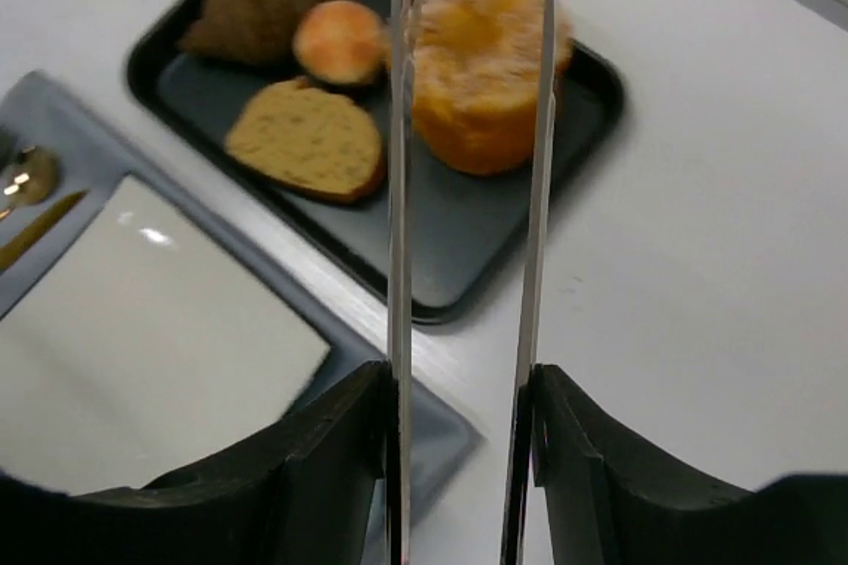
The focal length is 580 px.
Relative to the cutlery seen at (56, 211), is a leftward gripper move in the camera view a move away from or toward it?
1) toward
2) away from
-> 1)
Would a gripper starting at the left edge of the image have less or more risk of hitting the cutlery than one at the right edge?
1) less
2) more
-> 2)
